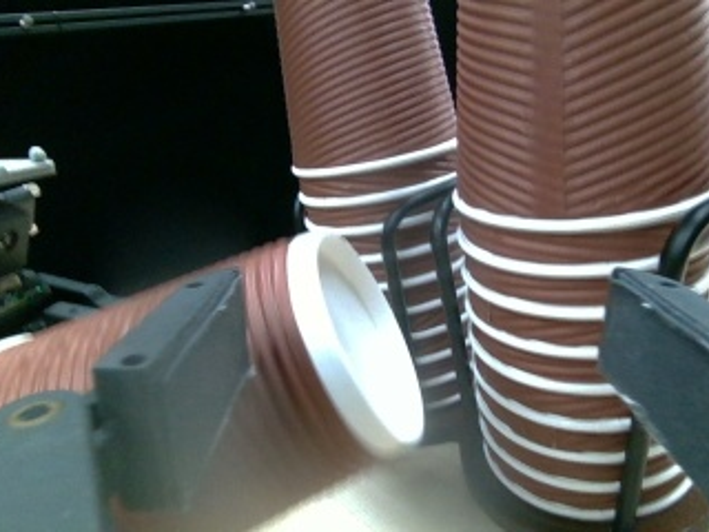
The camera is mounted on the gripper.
The stacks at pixel x=579, y=167 sit 5.1 inches from the camera.
The spot at pixel x=654, y=448 lies at a distance from the spot at pixel x=72, y=309 of about 9.1 inches.
For the spot at pixel x=216, y=218 versus the spot at pixel x=69, y=189, closer to the camera is the spot at pixel x=69, y=189.
Of the pair the spot at pixel x=568, y=355 and the spot at pixel x=109, y=65, the one farther out is the spot at pixel x=109, y=65.
As far as I can tell, the spot at pixel x=18, y=145 is 39.8 inches from the camera.
